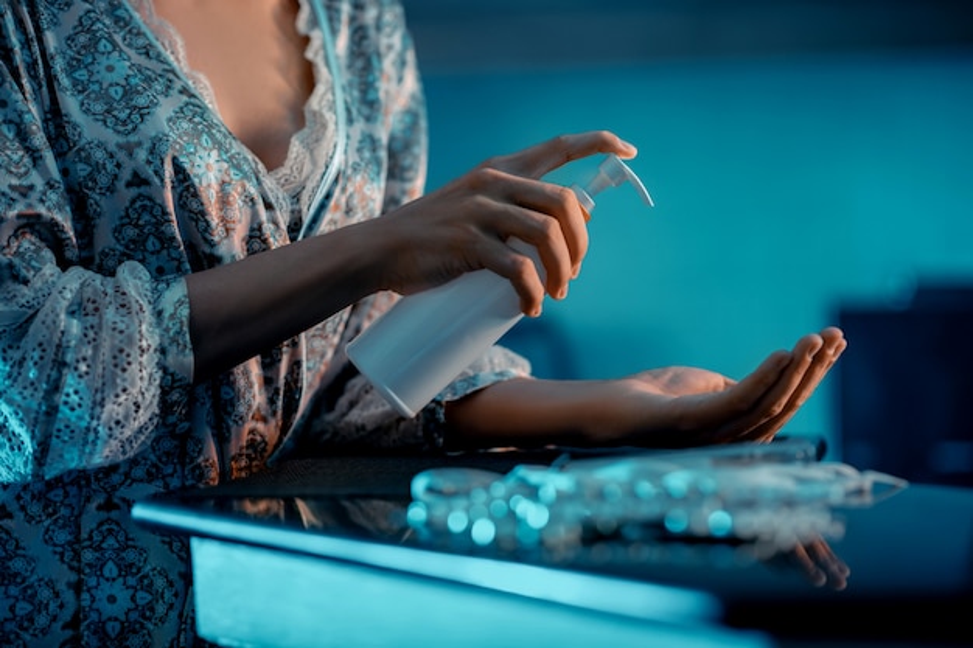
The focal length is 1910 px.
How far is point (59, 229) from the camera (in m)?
1.194
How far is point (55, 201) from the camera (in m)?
1.188
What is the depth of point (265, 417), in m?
1.306
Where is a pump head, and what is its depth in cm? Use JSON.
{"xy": [611, 179], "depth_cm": 115.4}
